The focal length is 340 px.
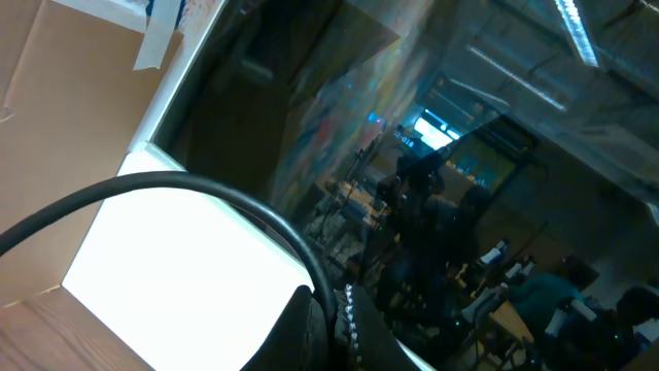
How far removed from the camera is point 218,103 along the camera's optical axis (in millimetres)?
699

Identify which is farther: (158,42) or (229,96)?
(229,96)

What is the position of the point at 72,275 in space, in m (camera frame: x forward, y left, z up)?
(0.727, 0.569, -0.197)

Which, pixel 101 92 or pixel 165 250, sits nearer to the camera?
pixel 101 92

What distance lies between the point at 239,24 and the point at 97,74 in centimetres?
30.0

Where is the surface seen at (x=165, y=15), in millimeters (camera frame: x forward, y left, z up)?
(518, 260, 265)

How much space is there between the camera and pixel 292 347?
6.2 cm

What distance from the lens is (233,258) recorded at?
648 millimetres

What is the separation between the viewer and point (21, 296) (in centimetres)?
65.3

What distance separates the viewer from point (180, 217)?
0.659m

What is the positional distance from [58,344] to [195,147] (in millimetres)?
456

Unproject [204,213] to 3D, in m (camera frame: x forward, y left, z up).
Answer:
(0.649, 0.247, -0.054)

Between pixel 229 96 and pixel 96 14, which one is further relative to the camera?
pixel 229 96

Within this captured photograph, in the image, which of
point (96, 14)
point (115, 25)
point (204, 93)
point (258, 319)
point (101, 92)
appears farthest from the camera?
point (204, 93)

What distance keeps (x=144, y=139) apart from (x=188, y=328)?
1.286ft

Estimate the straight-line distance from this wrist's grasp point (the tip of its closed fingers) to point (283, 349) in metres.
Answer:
0.035

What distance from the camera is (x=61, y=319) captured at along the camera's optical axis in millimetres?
673

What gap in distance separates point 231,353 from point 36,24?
24.18 inches

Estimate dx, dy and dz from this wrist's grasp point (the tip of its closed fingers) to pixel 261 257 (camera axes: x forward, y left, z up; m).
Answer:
(0.543, 0.134, -0.102)

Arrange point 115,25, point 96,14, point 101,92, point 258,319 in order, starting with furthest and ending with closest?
point 258,319
point 101,92
point 115,25
point 96,14

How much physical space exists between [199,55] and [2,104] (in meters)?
0.312

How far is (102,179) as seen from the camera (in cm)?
62.9

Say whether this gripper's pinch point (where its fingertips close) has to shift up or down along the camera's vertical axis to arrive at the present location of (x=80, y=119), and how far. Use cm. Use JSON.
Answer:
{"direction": "up", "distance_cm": 13.6}

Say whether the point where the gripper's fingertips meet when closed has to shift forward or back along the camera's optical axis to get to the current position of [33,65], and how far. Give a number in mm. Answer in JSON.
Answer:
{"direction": "forward", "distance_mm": 310}

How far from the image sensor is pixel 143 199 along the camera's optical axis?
26.38 inches

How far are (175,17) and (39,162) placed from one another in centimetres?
30.3

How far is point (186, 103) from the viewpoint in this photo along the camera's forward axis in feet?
2.240
